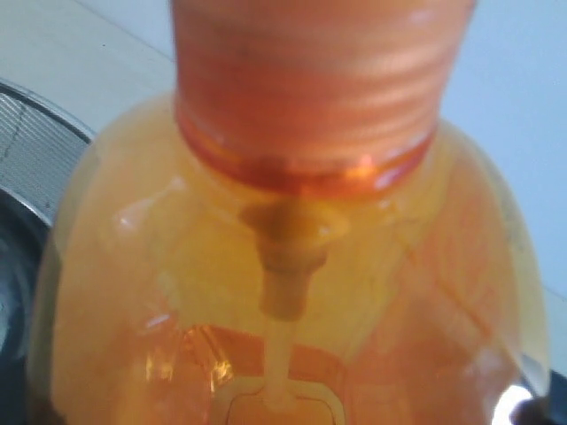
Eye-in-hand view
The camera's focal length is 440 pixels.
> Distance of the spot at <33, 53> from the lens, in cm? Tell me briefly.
The depth of the spot at <33, 53> is 35.2 cm.
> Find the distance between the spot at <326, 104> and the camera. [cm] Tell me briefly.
The z-distance from the camera to the spot at <326, 104> is 52.8 cm.
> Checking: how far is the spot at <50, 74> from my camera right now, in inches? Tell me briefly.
Measured from the camera, the spot at <50, 74> is 13.6 in away.
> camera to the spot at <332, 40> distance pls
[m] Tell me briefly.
Seen from the camera, the spot at <332, 40> lies at a depth of 0.506 m.
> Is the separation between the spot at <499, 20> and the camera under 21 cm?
no
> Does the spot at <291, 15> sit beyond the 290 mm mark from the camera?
yes
